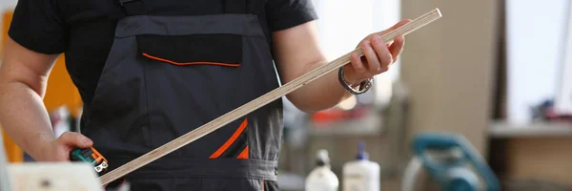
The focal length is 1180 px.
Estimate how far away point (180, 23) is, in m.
2.268
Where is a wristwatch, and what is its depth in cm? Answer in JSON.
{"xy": [349, 87], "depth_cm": 219.9}
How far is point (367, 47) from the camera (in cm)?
206.0
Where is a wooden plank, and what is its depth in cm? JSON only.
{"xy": [257, 103], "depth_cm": 208.2}
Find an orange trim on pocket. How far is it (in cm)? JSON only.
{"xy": [190, 62], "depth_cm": 224.0}
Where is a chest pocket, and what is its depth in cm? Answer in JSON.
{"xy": [193, 49], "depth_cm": 224.6}
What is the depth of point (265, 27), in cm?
233.3
